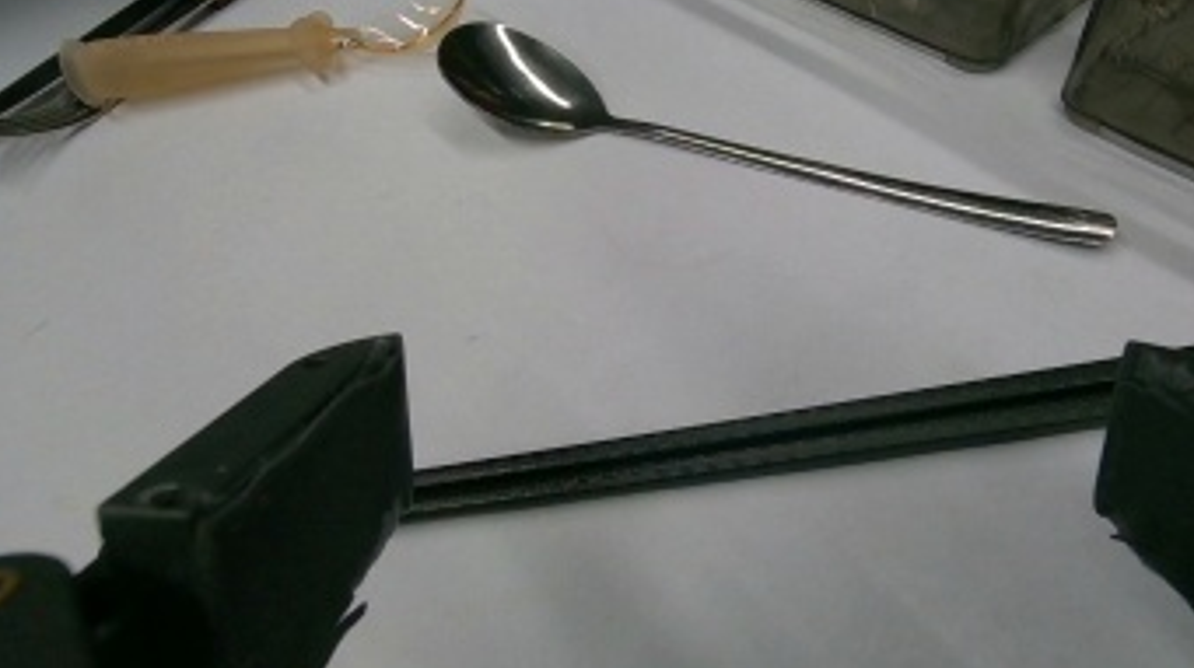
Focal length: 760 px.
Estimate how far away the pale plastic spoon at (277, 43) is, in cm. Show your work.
Physical size ≈ 12.3 cm
Opposite edges: (63, 80), (460, 12)
Size in pixels = √((460 − 63)² + (80 − 12)²) = 403 px
Distance = focal length × physical size ÷ size in pixels = 760 × 12.3 ÷ 403 = 23.2 cm
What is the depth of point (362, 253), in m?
0.193
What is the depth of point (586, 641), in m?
0.128
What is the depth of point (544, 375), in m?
0.163
